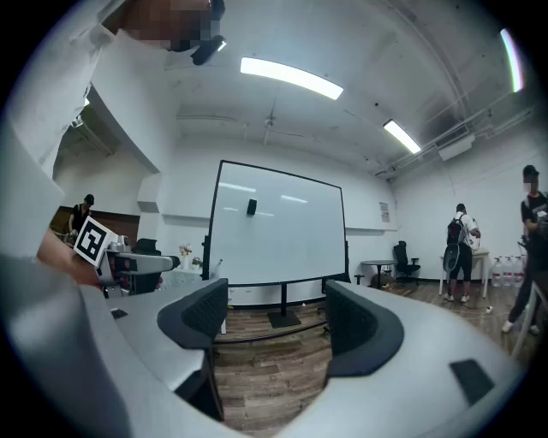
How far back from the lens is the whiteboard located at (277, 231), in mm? around 967 millimetres
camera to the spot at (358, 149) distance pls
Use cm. around 262.6 centimetres
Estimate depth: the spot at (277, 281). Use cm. around 88.5 centimetres
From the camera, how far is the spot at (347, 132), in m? around 2.237 metres
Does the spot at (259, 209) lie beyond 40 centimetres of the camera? yes
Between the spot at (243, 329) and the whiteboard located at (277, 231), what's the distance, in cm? around 145.4 centimetres
